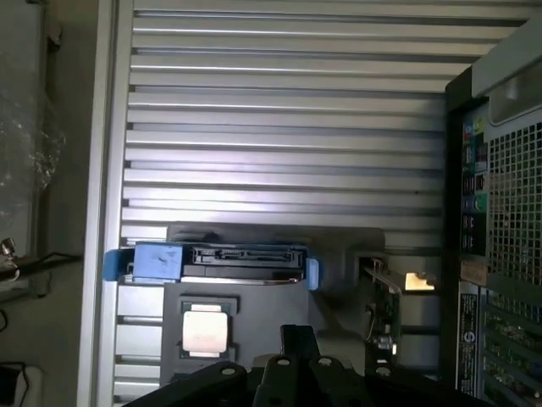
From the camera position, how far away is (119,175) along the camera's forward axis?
1.136 feet

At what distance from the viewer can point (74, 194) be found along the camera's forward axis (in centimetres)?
123.1

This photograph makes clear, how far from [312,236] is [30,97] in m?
1.223

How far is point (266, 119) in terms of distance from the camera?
1.136 ft

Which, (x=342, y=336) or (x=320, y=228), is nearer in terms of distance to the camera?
(x=342, y=336)

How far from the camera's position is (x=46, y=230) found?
1227mm

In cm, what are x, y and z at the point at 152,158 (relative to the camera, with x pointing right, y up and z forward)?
(-12.2, 5.1, 34.7)

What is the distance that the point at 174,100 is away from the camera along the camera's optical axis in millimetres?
349

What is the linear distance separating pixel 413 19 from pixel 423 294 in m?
0.286

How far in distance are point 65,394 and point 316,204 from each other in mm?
1366

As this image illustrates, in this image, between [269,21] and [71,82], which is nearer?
[269,21]

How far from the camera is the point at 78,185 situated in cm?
123.3

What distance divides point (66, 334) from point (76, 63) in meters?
1.018

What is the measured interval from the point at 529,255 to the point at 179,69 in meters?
0.351

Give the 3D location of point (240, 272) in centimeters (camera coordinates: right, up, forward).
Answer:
(-1.6, -3.5, 18.2)

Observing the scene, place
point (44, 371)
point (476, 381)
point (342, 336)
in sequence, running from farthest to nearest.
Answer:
point (44, 371) > point (476, 381) > point (342, 336)

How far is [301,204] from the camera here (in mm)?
342

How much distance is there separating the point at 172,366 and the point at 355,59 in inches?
14.30

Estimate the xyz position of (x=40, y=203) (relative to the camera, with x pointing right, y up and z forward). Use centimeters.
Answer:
(-84.2, 1.6, 120.8)

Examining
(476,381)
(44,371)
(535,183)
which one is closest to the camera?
(535,183)

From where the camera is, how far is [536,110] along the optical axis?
0.228 meters

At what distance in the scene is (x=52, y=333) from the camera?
1.220m

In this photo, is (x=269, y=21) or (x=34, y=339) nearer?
(x=269, y=21)
